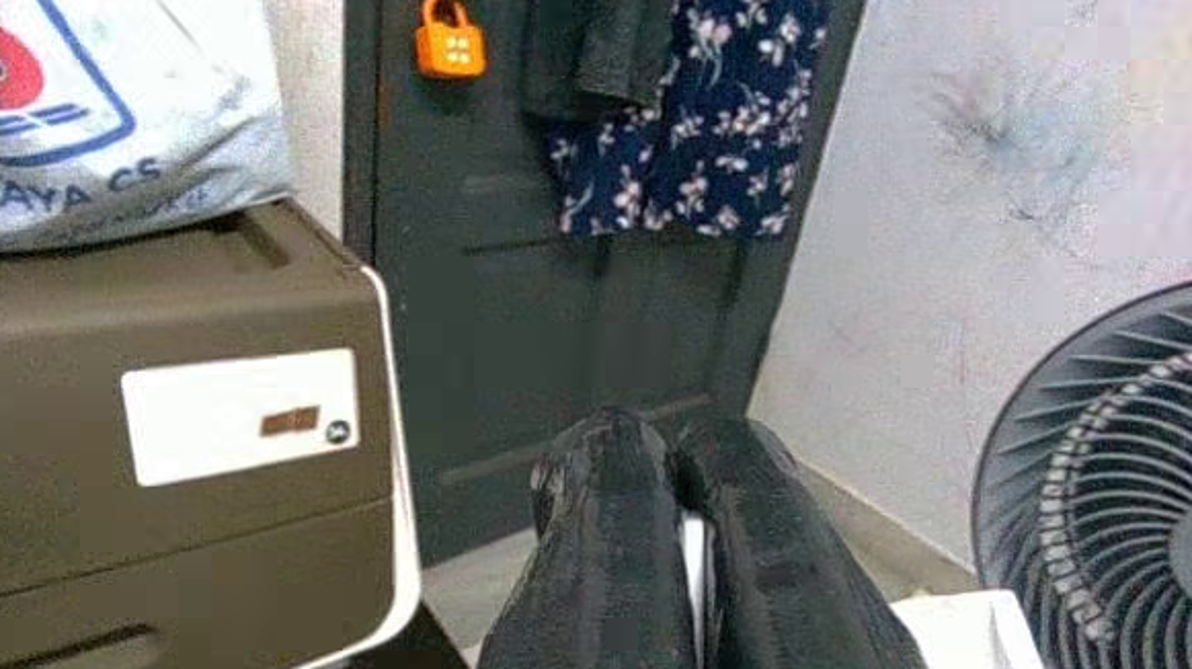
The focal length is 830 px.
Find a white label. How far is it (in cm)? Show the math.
Location: (228, 415)
Edge pixels: (130, 431), (355, 398)
Size in the image = sqrt((355 - 130)^2 + (431 - 398)^2) = 227 px
True size ≈ 10.1 cm
Distance = focal length * true size / size in the image = 830 * 10.1 / 227 = 36.9 cm
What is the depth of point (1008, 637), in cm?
11.8
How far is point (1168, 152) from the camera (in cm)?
104.6
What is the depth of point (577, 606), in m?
0.06
